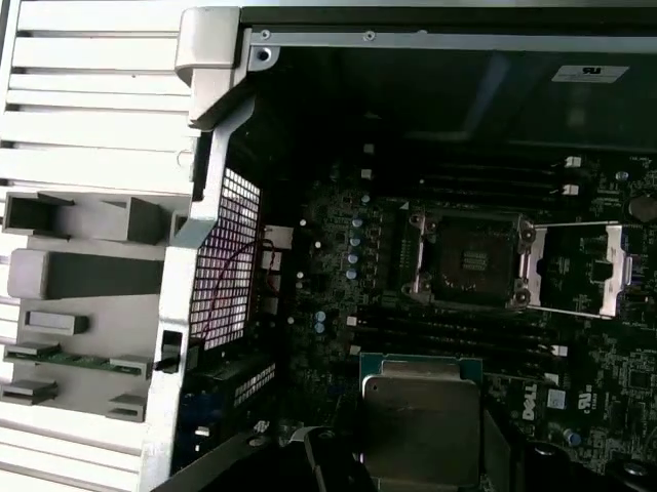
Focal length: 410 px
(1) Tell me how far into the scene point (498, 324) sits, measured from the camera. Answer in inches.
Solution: Approx. 10.9 inches.
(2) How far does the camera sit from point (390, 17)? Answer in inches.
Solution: Approx. 6.7 inches.
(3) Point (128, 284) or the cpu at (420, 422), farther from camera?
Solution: Point (128, 284).
